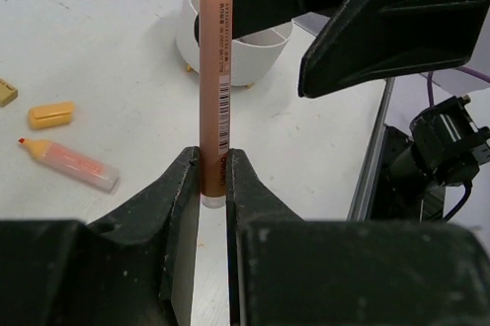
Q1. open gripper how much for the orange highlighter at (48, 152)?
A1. 1 in

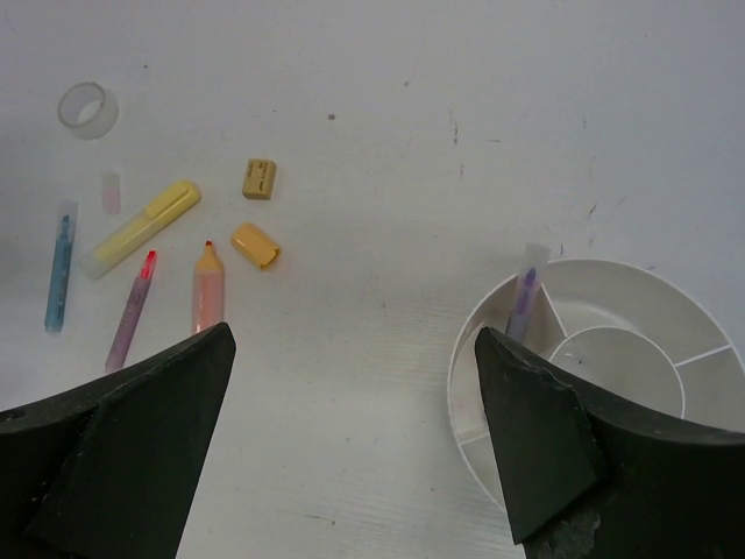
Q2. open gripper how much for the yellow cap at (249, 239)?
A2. 1 in

